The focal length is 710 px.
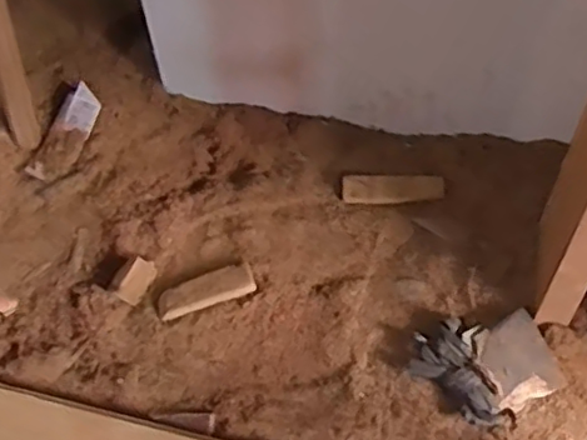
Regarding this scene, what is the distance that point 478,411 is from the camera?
76.8 centimetres

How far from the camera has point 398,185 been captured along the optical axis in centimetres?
88.7

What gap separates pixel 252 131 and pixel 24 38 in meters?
0.43

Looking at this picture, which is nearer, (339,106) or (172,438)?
(172,438)

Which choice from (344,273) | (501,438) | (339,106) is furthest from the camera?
(339,106)

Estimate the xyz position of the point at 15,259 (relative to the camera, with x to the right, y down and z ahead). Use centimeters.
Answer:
(-34.3, 4.9, 89.3)

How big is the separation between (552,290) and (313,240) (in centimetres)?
29.1

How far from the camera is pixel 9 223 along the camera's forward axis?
933 millimetres

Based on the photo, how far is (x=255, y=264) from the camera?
0.86m

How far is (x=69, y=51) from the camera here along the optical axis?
1.05m

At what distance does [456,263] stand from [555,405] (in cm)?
19.2

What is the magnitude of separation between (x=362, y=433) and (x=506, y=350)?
0.18 m

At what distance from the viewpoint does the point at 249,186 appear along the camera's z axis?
90.8 centimetres

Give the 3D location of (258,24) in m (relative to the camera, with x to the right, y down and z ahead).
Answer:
(-0.043, -0.243, 0.888)

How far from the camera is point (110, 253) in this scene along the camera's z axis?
2.916ft

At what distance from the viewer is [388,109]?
94.4 cm

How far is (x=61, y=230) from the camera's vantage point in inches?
36.00

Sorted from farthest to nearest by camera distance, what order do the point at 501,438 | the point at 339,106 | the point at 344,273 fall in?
the point at 339,106 > the point at 344,273 > the point at 501,438

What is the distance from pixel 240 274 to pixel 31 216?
0.29m

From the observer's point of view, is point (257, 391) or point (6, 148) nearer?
point (257, 391)

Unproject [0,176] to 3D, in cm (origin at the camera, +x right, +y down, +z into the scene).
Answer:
(-38.5, -5.7, 95.1)

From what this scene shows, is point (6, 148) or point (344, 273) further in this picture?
point (6, 148)

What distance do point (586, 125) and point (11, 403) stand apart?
0.68 meters
